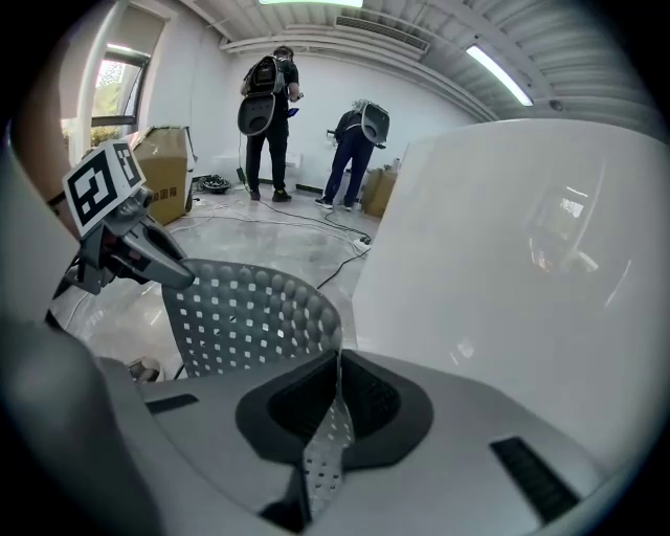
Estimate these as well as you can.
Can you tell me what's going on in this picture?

A fisheye view shows a gray gripper with a black-and-white marker, a perforated gray panel and a large glossy white surface, while two people wearing backpack-like gear stand facing away in a white room with cardboard boxes and cables on the floor.

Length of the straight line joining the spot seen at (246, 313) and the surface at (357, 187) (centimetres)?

193.9 cm

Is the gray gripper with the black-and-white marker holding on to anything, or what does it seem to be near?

Seemingly nothing; near a perforated gray panel

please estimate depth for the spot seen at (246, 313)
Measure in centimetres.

17.7 cm

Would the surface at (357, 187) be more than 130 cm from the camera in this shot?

yes

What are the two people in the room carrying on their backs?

Backpack-like gear

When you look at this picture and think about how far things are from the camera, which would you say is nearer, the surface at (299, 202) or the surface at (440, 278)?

the surface at (440, 278)

